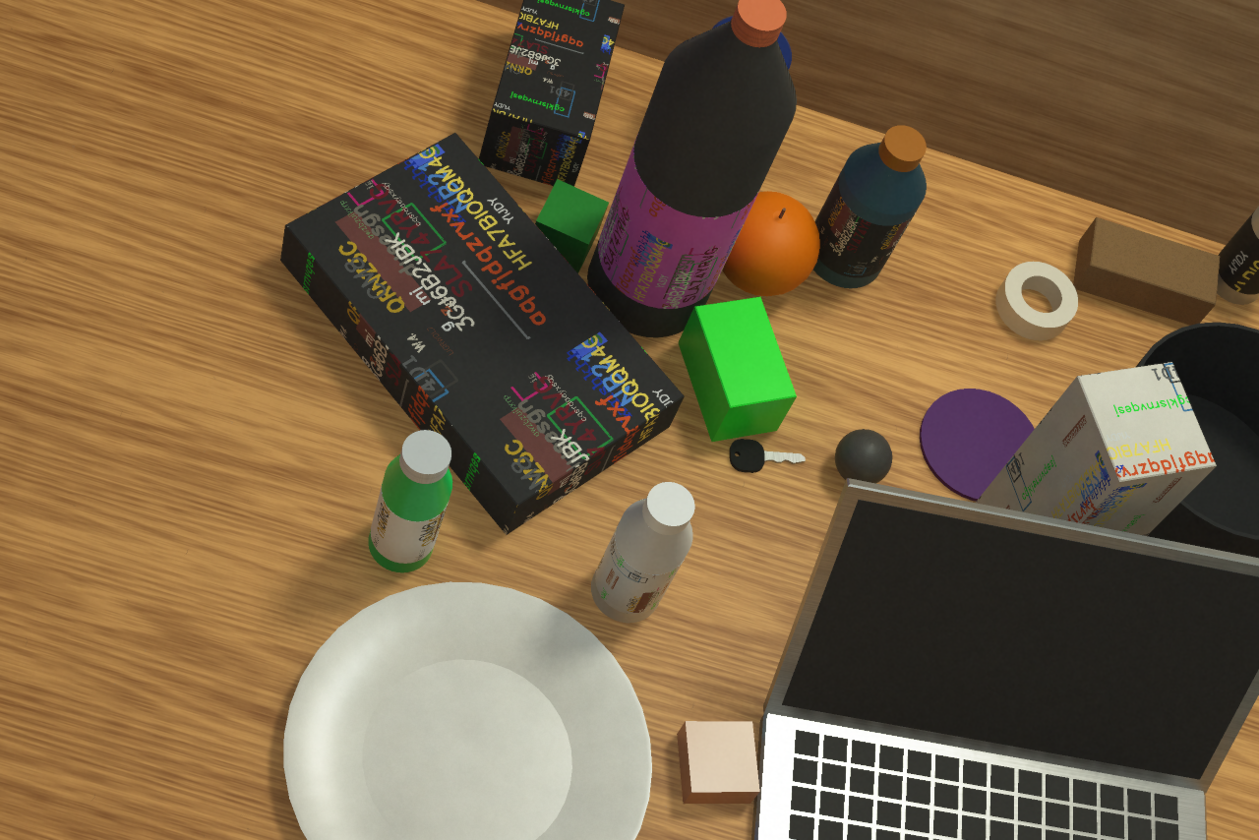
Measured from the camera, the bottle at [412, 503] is 1.31 meters away.
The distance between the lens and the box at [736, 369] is 1.46 meters.
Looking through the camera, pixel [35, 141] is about 1.48 meters away.
